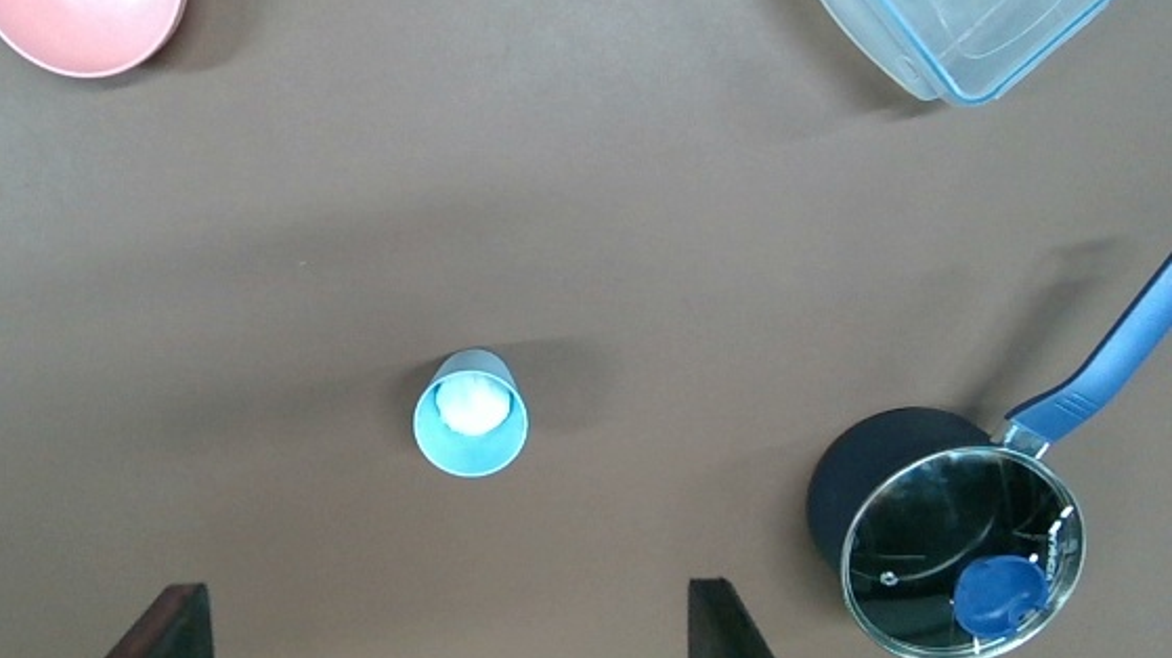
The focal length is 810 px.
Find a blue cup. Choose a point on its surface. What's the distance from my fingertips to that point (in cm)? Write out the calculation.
Where the fingertips would meet: at (452, 591), depth ~ 16.4 cm
Blue cup: at (470, 418), depth ~ 61.5 cm
Ahead = object depth - fingertip depth = 61.5 - 16.4 = 45.1 cm
Right of the fingertips ~ -1.6 cm
Down from the fingertips ~ 3.2 cm
Distance = sqrt(ahead**2 + right**2 + down**2) = sqrt(45.1**2 + (-1.6)**2 + 3.2**2) = 45.2 cm
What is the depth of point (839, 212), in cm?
59.1
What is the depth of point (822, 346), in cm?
61.5
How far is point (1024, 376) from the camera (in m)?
0.620
